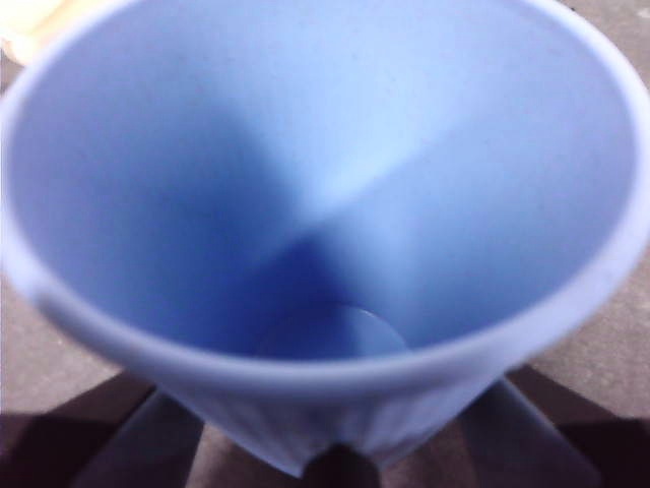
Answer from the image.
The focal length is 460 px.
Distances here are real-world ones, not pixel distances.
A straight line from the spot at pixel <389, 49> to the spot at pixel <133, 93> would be 0.05 m long.
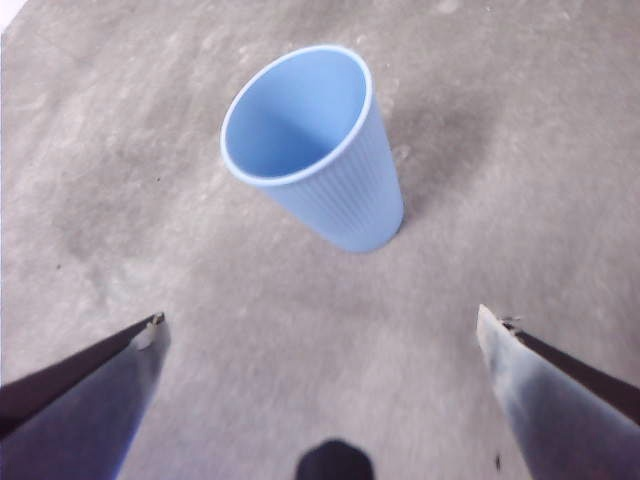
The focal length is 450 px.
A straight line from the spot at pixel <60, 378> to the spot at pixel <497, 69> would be 0.32 m long.
